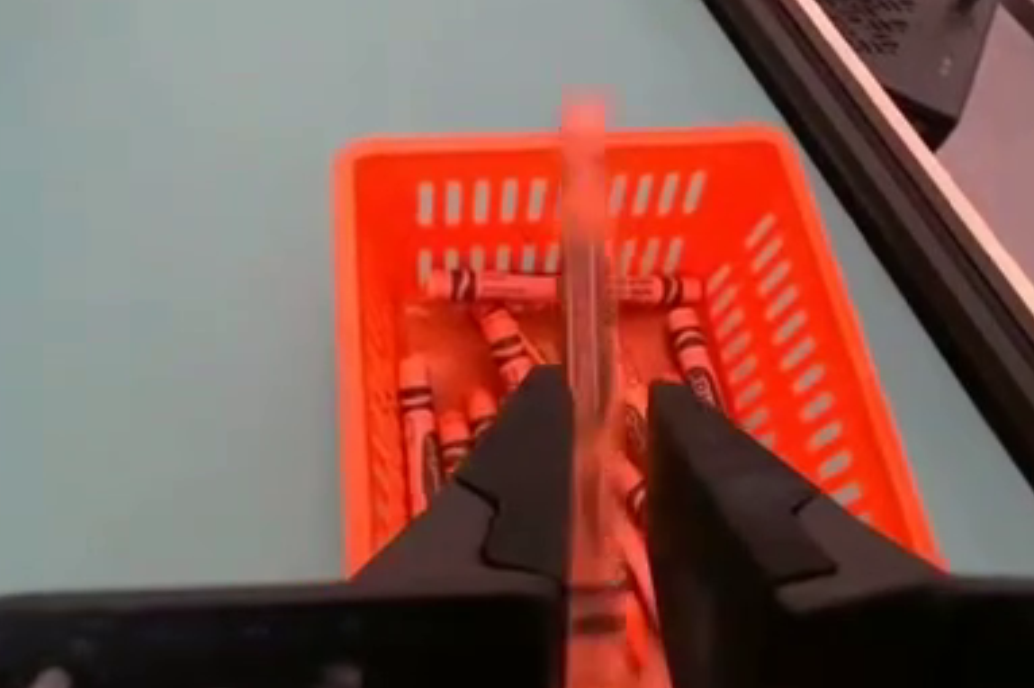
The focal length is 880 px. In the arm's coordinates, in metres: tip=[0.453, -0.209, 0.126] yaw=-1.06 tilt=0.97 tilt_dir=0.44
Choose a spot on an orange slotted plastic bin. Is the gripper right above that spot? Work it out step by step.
Orange slotted plastic bin: at (843, 389)
Going straight down, the gripper lands at: (521, 637)
Gap right in the picture: about 0.066 m
Gap up in the picture: about 0.042 m
Picture right, in the arm's axes = (cos(yaw), sin(yaw)) = (cos(-1.06), sin(-1.06)) = (0.489, -0.872)
Picture up, in the arm's axes = (-sin(yaw), cos(yaw)) = (0.872, 0.489)
Move = gap right * picture right + gap up * picture up = 0.066 * (0.489, -0.872) + 0.042 * (0.872, 0.489) = (0.069, -0.037) m
Goal = tip + move = (0.453, -0.209) + (0.069, -0.037) = (0.522, -0.246) m
Distance to move = sqrt(0.069^2 + (-0.037)^2) = 0.078 m
Lined up (within 0.02 m)? 0.078 >= 0.02, so no
